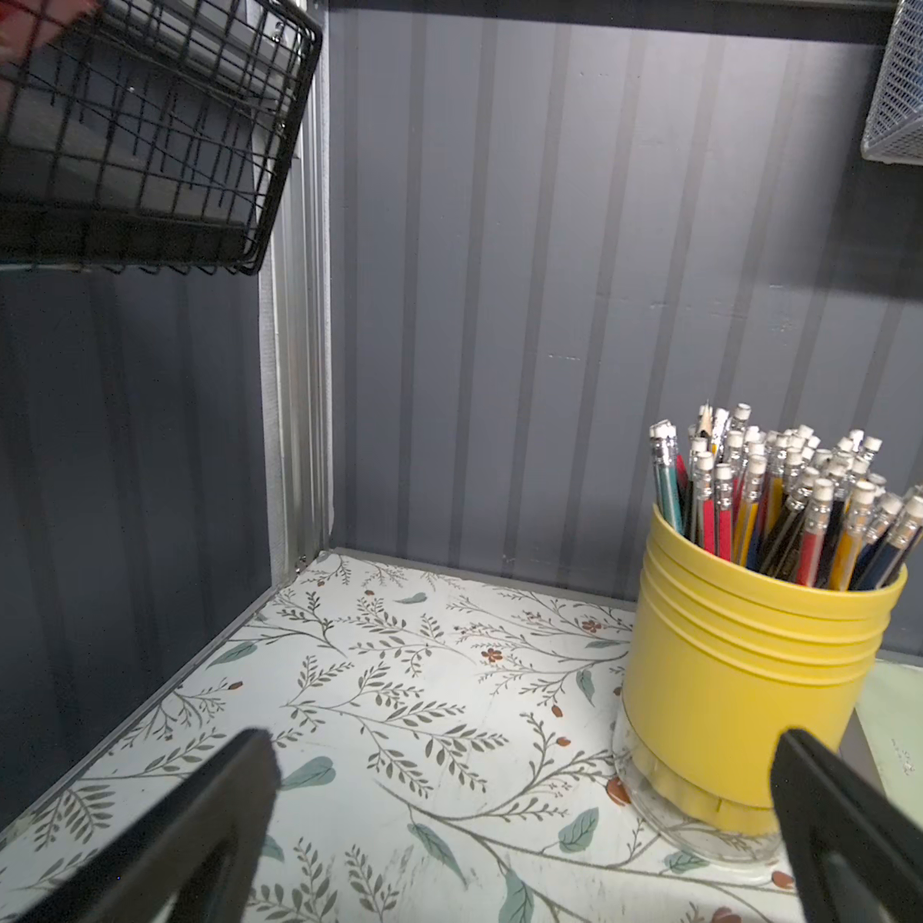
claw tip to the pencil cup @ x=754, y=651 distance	16 cm
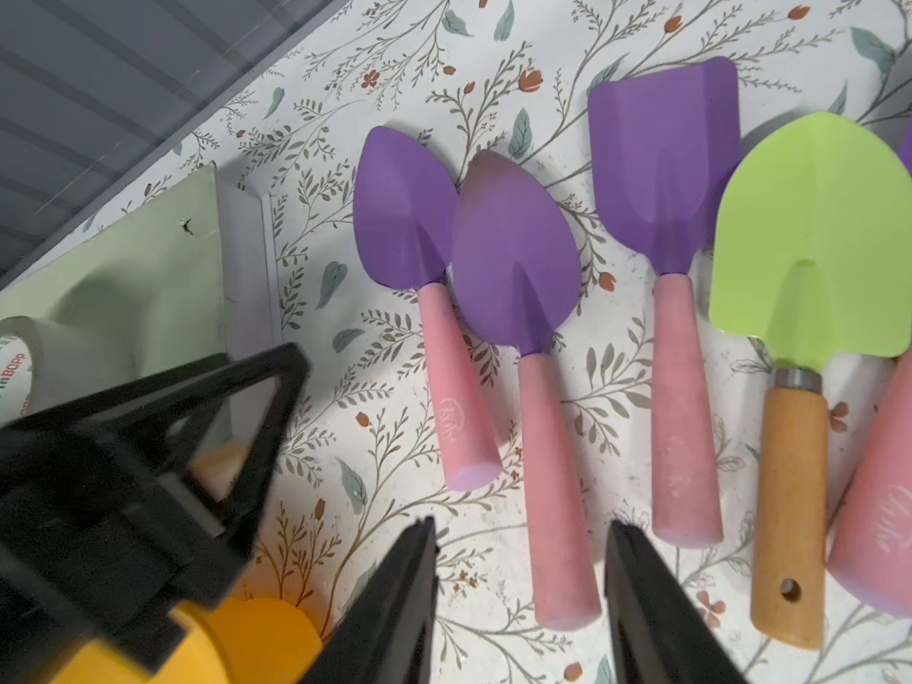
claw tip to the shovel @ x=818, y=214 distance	18 cm
